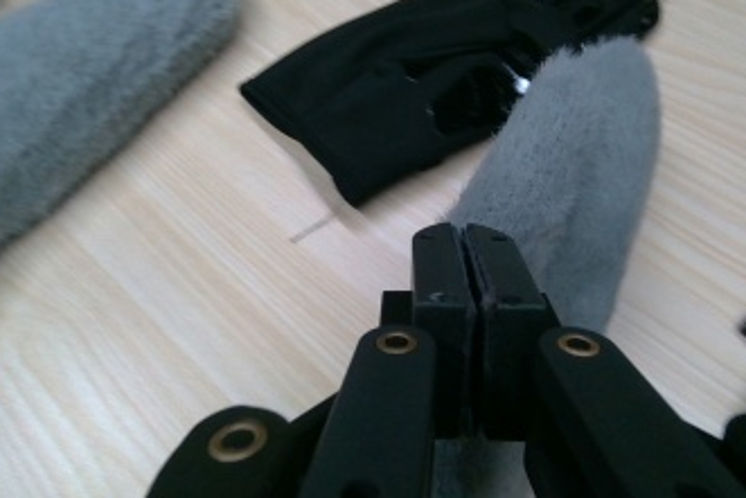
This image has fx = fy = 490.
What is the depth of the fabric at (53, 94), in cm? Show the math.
Physical size ≈ 6.9 cm
Edge pixels: (1, 20), (101, 161)
Size in pixels = √((101 − 1)² + (161 − 20)²) = 173 px
Distance from the camera = focal length × physical size / size in pixels = 490 × 6.9 / 173 = 19.5 cm
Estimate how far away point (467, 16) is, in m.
0.237
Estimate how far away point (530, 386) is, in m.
0.075
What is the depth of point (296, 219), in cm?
20.3
